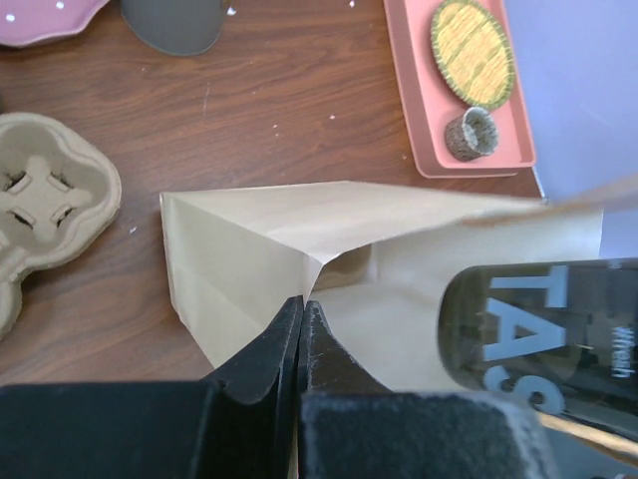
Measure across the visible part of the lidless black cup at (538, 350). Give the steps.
Real size ≈ 6.6 cm
Opposite edges: (538, 263), (538, 410)
Apparent size = 410 − 263 = 147 px
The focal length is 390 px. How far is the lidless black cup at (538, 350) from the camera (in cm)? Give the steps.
Depth = focal length × real size ÷ apparent size = 390 × 6.6 ÷ 147 = 17.5 cm
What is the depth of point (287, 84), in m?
0.475
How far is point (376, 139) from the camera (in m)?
0.530
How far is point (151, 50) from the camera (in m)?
0.403
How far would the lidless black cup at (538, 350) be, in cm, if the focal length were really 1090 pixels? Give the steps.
Depth = focal length × real size ÷ apparent size = 1090 × 6.6 ÷ 147 = 48.9 cm
